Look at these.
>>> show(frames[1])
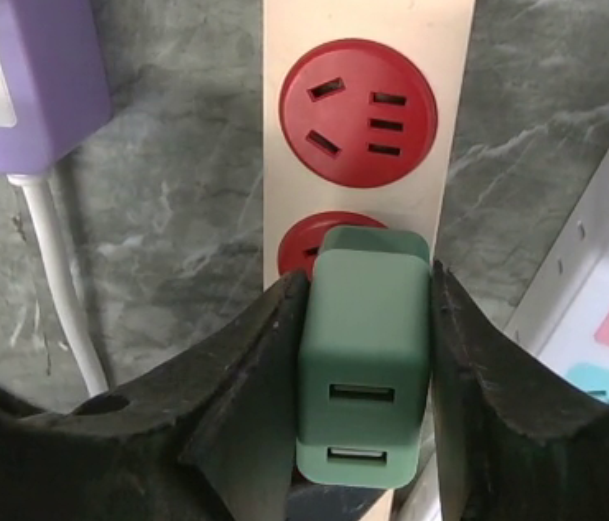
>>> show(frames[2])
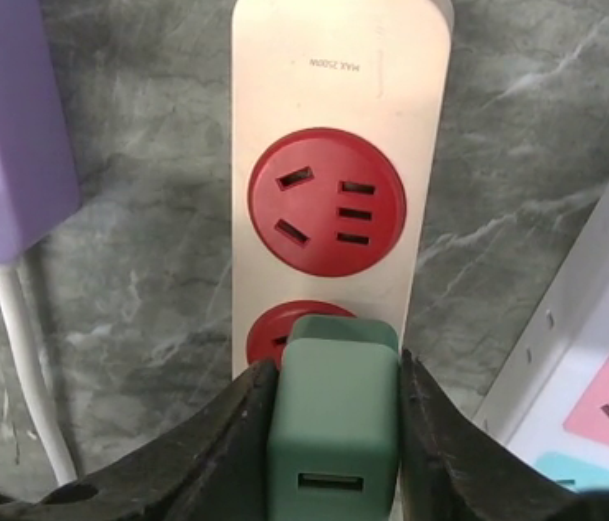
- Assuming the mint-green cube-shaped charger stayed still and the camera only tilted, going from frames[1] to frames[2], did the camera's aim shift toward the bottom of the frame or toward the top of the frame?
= toward the top of the frame
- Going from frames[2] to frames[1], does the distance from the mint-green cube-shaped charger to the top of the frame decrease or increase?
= decrease
